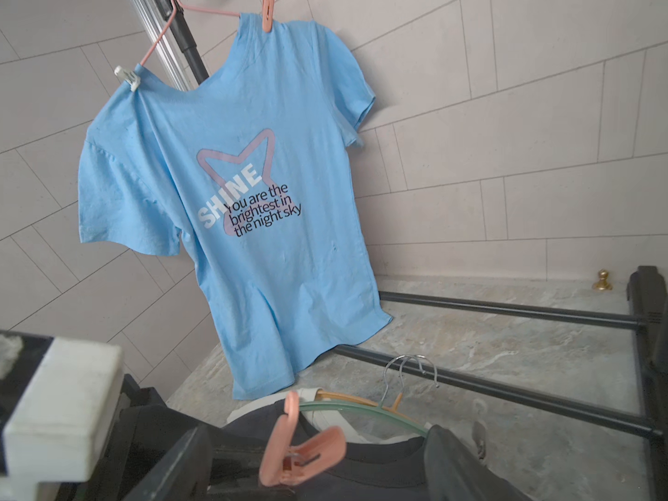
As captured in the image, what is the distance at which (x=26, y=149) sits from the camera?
0.551 m

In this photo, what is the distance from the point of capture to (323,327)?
25.90 inches

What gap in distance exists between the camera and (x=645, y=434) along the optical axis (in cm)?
34.9

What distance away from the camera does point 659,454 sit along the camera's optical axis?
332 millimetres

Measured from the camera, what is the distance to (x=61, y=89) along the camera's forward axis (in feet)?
1.929

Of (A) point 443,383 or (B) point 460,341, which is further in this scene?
(B) point 460,341

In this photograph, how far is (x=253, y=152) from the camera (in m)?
0.522

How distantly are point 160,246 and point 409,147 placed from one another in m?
0.474

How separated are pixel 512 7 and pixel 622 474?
54.2cm

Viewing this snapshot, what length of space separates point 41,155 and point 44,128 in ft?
0.157

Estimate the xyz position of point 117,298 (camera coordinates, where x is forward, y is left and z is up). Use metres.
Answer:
(0.671, 0.490, -0.101)

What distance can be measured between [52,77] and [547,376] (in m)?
0.973

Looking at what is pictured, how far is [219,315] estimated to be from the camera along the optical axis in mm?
598

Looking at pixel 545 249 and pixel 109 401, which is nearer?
pixel 109 401

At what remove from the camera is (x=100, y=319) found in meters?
0.647

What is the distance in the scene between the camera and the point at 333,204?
614 millimetres

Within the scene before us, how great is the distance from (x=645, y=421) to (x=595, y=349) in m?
0.125

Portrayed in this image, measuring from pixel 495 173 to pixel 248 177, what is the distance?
0.427 metres

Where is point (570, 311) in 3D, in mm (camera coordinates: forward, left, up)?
(507, -367, -90)

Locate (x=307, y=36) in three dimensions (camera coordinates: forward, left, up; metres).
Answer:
(0.497, 0.044, 0.309)

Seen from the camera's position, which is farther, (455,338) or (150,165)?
(455,338)

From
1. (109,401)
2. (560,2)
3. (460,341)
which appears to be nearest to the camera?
(109,401)

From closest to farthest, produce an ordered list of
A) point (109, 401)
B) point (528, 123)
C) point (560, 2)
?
point (109, 401) < point (560, 2) < point (528, 123)
